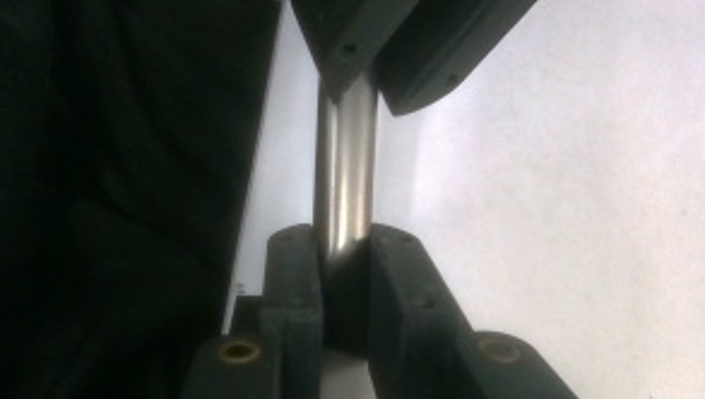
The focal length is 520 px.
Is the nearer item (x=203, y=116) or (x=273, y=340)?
(x=273, y=340)

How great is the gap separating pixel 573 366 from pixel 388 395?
108 millimetres

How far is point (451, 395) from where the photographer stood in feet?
0.23

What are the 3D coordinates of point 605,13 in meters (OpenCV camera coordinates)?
(0.088, -0.065, 0.198)

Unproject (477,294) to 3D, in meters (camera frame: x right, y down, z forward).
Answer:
(0.037, 0.029, 0.160)

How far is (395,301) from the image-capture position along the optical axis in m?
0.08

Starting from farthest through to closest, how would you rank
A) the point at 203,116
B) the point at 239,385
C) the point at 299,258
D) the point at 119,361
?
the point at 203,116 > the point at 119,361 > the point at 299,258 > the point at 239,385

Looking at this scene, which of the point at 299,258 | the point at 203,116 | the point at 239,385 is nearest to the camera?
the point at 239,385

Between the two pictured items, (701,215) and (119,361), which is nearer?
(119,361)

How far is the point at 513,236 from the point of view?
168 millimetres

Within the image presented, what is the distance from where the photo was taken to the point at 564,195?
17.6 cm

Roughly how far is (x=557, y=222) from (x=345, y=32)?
0.13 m

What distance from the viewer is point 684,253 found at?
0.18m

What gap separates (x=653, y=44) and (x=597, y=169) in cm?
5.5

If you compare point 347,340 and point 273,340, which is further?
point 347,340

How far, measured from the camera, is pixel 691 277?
18.3 centimetres

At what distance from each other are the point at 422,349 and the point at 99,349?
0.440ft

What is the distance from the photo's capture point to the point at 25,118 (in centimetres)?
16.8

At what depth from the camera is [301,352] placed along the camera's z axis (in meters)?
0.07

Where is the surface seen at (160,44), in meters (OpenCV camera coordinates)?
(-0.072, -0.058, 0.191)

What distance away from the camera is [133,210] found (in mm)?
182

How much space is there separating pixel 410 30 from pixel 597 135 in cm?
11.3

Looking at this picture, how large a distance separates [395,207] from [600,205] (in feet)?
0.23
